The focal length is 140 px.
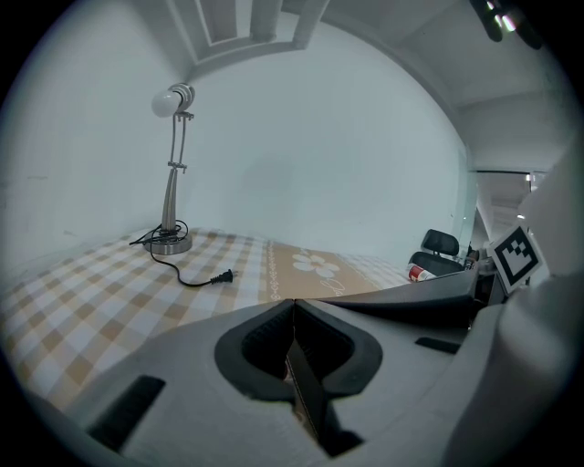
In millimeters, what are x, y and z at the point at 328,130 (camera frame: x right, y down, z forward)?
(176, -479, 550)

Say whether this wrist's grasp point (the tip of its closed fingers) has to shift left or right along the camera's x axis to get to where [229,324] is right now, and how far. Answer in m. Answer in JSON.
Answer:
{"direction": "left", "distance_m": 0.042}

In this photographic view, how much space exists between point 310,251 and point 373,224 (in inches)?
15.91

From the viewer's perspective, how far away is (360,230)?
0.694 metres

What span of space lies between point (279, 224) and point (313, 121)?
1.656ft

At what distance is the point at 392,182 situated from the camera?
680mm

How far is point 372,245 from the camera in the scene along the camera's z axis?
0.736 m

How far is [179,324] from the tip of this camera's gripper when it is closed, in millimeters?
184

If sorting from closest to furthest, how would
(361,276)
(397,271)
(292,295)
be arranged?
(292,295) → (361,276) → (397,271)

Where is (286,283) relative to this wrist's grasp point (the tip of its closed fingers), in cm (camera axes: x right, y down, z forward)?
(-2.1, 7.0, 21.2)

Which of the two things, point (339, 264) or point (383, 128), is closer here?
point (339, 264)

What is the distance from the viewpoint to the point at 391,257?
79.9 centimetres

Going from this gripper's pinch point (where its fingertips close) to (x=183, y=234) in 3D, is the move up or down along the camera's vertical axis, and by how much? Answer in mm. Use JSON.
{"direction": "up", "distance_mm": 46}

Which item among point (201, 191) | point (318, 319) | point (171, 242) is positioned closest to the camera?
point (318, 319)

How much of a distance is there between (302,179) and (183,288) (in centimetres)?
56.0

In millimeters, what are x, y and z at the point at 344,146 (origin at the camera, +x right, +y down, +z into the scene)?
(256, -418, 579)

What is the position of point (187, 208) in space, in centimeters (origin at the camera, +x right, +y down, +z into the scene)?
(-44.7, -10.4, 50.5)

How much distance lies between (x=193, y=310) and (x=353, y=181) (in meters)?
0.749

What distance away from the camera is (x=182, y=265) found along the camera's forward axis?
279 mm

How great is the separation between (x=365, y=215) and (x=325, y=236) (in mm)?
257

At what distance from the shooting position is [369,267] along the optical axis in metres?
0.539

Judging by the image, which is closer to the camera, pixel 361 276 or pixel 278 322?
pixel 278 322

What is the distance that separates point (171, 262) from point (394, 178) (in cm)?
107.4

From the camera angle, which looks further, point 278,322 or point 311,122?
point 311,122

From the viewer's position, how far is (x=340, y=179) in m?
0.612

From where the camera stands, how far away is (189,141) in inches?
17.47

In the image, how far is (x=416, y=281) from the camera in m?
0.419
